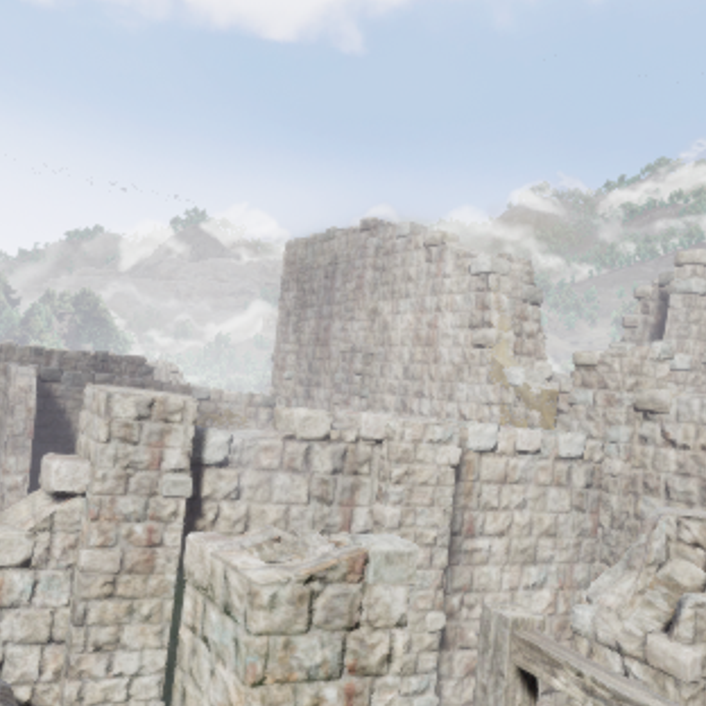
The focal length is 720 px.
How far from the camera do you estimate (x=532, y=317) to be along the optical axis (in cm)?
1970

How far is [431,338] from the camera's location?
20298 mm

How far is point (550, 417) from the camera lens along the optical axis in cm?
1637

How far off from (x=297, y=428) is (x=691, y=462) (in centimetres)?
740

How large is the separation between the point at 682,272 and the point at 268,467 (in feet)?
58.5

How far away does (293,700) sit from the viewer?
5.00 meters

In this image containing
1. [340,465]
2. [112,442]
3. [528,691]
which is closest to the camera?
[528,691]

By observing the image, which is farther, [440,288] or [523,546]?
[440,288]

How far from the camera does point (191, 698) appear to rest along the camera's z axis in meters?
5.51

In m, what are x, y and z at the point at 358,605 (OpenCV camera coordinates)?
(0.02, 1.81, 5.29)

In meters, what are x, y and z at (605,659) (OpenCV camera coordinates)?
(2.63, 3.23, 8.01)

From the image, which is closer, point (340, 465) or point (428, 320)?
point (340, 465)

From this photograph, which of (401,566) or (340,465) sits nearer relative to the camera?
(401,566)

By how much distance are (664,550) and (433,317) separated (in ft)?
39.8

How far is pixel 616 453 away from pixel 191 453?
870 cm

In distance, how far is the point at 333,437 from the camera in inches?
448

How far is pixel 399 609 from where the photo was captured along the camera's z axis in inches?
216

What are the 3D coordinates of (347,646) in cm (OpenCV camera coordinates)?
(-6, 209, 524)

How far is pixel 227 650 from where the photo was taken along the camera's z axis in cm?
509

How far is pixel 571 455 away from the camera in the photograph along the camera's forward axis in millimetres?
14179

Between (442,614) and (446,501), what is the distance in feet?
5.94

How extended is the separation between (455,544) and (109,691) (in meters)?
6.10

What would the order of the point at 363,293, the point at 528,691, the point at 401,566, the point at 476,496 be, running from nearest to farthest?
1. the point at 528,691
2. the point at 401,566
3. the point at 476,496
4. the point at 363,293
